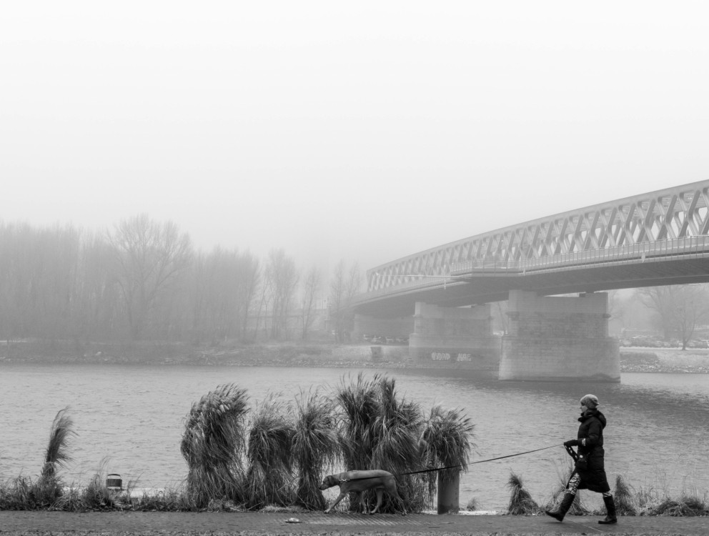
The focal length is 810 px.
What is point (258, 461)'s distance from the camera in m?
13.6

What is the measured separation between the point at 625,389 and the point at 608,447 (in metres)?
43.3

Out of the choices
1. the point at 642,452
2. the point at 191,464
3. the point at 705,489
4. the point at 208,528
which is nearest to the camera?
the point at 208,528

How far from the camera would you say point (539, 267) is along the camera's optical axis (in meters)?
78.5

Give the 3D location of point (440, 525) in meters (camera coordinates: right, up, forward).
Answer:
(1.30, -3.88, 12.23)

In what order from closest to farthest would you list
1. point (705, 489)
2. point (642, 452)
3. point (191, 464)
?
point (191, 464), point (705, 489), point (642, 452)

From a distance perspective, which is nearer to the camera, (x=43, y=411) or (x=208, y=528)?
(x=208, y=528)

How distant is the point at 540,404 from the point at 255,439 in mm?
45978

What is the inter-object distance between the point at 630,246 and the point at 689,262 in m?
5.81

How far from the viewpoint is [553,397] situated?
63.2 m

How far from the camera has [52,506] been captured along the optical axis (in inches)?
492

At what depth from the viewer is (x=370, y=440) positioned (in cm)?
1410

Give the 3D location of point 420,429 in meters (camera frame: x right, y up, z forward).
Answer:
(1.15, -2.83, 14.18)

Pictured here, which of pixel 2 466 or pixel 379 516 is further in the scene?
pixel 2 466

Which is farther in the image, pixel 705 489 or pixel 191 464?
pixel 705 489

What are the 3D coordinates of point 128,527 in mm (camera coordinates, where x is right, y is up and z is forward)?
(-3139, -3605, 11273)

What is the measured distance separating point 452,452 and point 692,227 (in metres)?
58.5

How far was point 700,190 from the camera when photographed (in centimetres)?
6300

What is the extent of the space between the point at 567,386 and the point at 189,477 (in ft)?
228

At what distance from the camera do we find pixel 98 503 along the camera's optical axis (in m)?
12.6

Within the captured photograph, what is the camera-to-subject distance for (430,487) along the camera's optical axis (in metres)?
14.1

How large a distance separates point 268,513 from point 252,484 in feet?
2.44

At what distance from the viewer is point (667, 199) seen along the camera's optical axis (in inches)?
2867
